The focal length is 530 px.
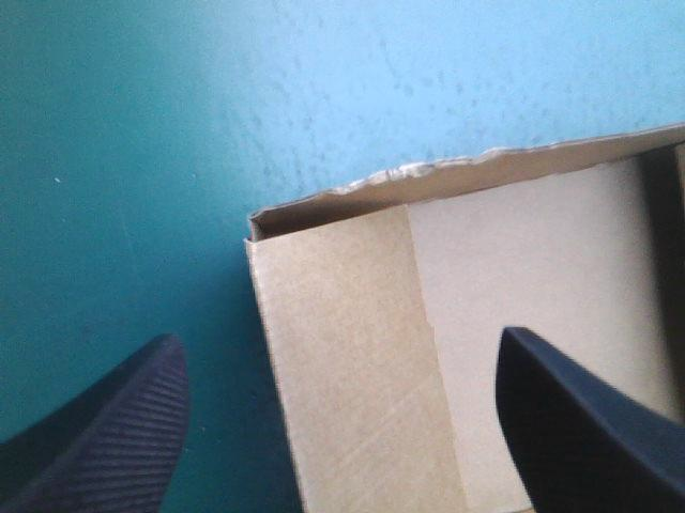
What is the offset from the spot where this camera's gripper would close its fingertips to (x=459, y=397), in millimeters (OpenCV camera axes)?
(65, 62, 175)

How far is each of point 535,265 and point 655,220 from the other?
7.3 centimetres

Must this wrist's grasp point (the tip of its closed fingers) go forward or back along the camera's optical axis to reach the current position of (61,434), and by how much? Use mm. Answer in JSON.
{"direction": "back", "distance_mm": 43}

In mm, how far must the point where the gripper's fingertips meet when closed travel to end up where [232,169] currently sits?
174

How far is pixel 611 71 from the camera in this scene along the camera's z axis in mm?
292

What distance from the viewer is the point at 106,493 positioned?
82mm

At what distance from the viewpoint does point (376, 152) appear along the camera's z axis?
0.281 meters

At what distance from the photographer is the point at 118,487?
8.6cm

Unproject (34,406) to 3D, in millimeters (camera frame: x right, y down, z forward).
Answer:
(-152, 89, 269)

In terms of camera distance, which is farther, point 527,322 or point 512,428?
point 527,322

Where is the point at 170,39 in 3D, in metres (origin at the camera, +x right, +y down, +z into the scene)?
(-0.084, -0.095, 0.266)

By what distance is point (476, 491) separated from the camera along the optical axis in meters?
0.298

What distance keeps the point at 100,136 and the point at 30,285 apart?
0.082 meters

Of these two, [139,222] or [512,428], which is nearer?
[512,428]

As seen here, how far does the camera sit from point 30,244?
10.39 inches

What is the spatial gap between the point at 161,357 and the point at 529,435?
0.237 ft

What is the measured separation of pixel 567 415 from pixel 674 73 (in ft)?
0.924

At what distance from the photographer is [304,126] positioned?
275mm

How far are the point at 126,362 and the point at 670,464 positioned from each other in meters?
0.088

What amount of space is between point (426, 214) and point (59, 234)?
0.617ft

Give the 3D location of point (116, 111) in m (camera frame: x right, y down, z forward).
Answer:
(-0.111, -0.059, 0.265)

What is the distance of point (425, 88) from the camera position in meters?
0.282

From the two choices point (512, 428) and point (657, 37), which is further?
point (657, 37)

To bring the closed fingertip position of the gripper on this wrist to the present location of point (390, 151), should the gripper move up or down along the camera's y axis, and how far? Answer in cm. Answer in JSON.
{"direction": "up", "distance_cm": 7.4}

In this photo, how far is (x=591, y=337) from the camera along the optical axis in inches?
11.89
